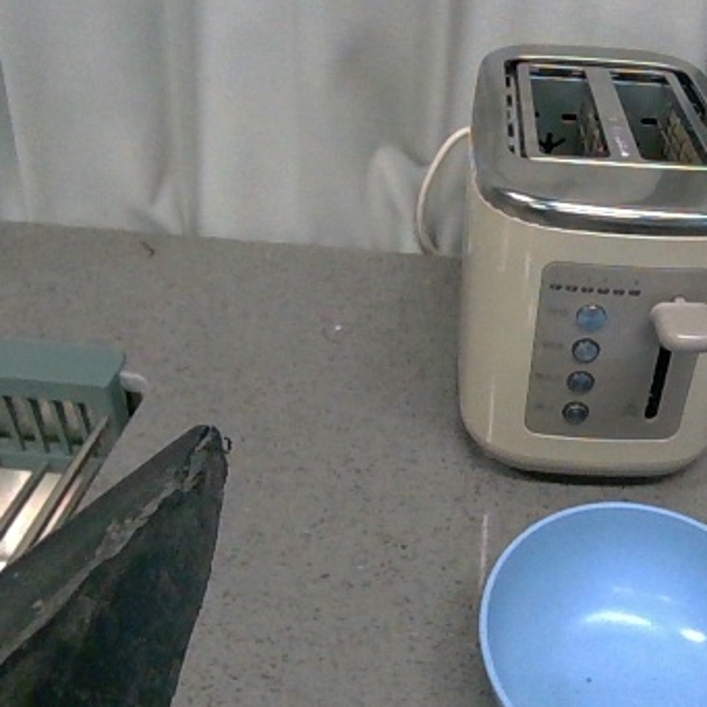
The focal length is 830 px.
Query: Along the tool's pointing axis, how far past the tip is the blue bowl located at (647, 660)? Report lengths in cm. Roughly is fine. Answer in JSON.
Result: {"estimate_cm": 17}
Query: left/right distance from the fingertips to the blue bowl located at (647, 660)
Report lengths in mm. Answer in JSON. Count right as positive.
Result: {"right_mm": 69}
